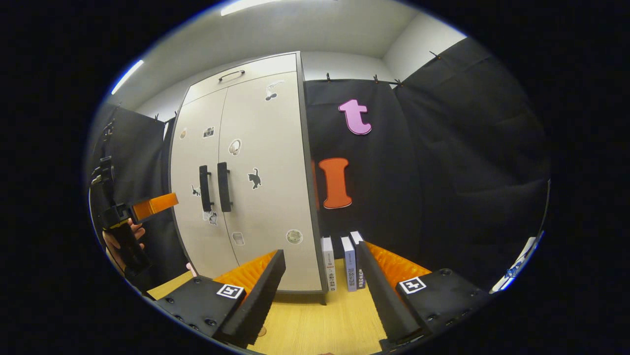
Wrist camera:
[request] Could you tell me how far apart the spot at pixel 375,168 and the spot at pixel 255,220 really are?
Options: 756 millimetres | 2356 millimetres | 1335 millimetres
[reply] 756 millimetres
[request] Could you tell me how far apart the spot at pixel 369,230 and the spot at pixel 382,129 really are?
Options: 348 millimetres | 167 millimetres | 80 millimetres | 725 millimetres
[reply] 725 millimetres
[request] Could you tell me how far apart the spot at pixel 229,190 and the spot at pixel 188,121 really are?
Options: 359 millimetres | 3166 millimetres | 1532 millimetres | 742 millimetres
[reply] 359 millimetres
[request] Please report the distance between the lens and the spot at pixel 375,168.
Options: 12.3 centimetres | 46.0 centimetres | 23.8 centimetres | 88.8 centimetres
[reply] 88.8 centimetres
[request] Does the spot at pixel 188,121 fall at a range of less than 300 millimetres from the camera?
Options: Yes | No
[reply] No
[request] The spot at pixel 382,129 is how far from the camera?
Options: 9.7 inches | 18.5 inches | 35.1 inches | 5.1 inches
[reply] 35.1 inches
